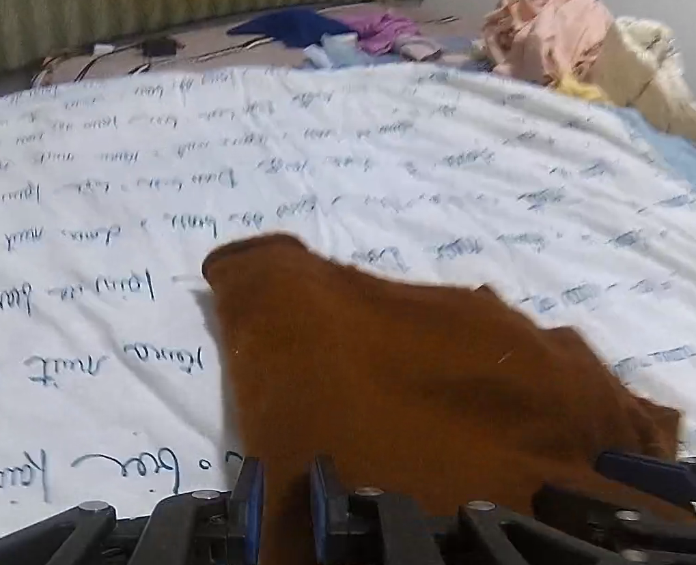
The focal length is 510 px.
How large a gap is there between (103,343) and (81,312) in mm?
31

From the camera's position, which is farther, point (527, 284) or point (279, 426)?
point (527, 284)

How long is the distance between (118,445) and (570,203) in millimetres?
405

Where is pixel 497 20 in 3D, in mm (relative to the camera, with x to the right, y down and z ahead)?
(372, -636, 1090)

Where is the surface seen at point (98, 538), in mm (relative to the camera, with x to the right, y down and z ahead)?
(-42, 43, 71)

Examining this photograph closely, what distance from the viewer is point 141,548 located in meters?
0.07

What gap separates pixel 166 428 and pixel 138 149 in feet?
1.02

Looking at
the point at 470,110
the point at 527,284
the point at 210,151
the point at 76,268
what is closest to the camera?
the point at 76,268

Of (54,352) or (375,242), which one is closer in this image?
(54,352)

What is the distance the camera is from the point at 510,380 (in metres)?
0.20

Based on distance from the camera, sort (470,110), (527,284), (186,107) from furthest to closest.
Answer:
(470,110) → (186,107) → (527,284)

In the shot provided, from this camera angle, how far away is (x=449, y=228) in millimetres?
380

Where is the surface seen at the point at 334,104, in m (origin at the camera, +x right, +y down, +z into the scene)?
(-0.011, -0.191, 0.529)

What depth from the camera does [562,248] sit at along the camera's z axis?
372mm

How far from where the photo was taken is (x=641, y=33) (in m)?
0.78

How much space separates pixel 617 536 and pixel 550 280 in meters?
0.23

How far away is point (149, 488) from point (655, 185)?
0.54 m

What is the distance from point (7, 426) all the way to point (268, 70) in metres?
0.49

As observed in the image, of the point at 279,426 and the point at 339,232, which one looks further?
the point at 339,232

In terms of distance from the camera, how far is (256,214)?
36.6 centimetres

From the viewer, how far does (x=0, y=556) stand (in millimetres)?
57

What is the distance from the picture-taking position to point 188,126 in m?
0.48

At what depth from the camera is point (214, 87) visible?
0.54m
